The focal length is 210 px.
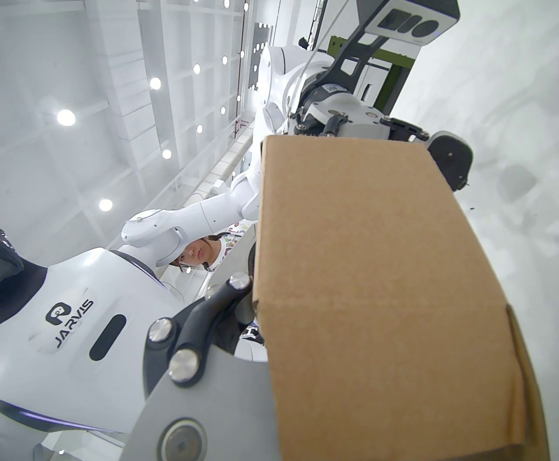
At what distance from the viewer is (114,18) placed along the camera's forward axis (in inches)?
125.58

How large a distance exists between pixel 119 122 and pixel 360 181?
5443 mm

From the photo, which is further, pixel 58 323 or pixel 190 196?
pixel 190 196

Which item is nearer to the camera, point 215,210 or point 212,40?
point 215,210

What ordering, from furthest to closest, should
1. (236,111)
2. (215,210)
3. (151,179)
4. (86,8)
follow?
(236,111) > (151,179) > (86,8) > (215,210)

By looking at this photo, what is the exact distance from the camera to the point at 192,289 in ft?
17.059

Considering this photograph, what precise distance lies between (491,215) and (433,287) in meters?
0.184

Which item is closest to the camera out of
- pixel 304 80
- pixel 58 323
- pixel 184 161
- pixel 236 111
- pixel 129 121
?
pixel 304 80

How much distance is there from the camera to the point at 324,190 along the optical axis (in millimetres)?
83

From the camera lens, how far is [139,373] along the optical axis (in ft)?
1.013

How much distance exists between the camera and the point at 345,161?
94mm

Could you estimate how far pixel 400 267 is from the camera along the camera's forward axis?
64 mm

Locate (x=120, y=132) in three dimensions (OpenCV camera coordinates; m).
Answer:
(-3.179, -1.788, 4.150)

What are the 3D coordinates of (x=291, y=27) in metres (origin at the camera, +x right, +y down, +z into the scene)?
(0.417, -4.897, 5.084)

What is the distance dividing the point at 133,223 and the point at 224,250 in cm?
46.1

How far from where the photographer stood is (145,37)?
12.845 feet

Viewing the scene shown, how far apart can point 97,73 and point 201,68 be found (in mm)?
2417

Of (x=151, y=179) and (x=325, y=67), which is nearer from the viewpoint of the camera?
(x=325, y=67)

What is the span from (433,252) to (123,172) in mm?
5512

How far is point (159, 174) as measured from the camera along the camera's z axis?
514.5cm

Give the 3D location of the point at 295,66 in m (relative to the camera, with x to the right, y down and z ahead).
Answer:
(0.025, -0.189, 0.251)

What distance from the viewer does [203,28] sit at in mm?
4675

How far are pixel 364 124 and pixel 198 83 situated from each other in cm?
643.5
